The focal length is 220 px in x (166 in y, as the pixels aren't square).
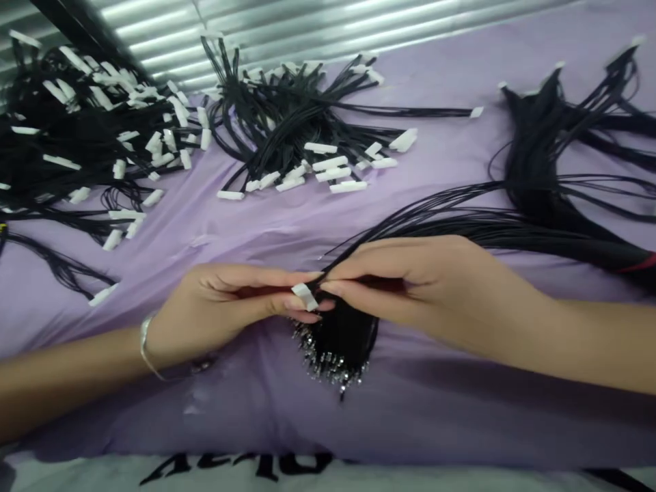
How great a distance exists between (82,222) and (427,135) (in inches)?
17.13

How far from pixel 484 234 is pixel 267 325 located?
19.4 centimetres

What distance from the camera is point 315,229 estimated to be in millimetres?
208

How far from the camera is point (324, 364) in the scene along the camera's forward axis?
155 mm

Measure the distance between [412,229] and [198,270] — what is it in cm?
17.4

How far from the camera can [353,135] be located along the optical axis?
0.251 metres

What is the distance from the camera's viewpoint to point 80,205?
0.241m

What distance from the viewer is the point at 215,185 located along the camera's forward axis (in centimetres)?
24.2

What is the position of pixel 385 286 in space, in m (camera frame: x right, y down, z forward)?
(0.031, 0.030, 0.127)

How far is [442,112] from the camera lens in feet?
0.882

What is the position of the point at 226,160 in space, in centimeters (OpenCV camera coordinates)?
(-13.3, -14.9, 26.5)

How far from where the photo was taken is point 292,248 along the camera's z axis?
202 mm

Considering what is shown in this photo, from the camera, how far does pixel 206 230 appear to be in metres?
0.203

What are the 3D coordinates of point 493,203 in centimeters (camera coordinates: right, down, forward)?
(14.6, -5.0, 21.6)

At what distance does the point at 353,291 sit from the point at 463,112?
30.4 centimetres

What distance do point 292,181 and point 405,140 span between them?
13.2cm

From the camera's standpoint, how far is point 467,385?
15.3 centimetres
